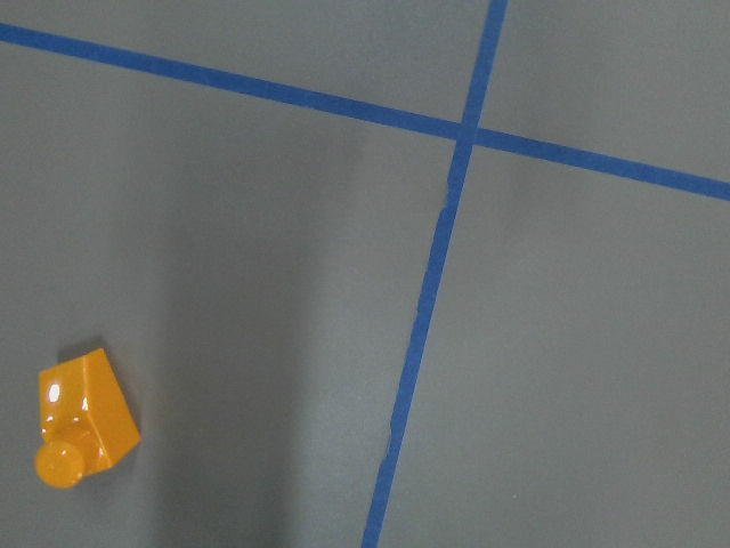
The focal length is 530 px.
### Estimate depth: pixel (112, 528). Report lengths in mm. Reply in plain English.
I'd estimate 335 millimeters.

### Report the point-to-point distance between pixel (557, 309) and pixel (582, 160). Report lengths in mm. Reply in plain English.
89 millimeters or so.

### i need the depth for pixel (557, 309)
Report lengths in mm. Reply in plain English.
316 millimeters.

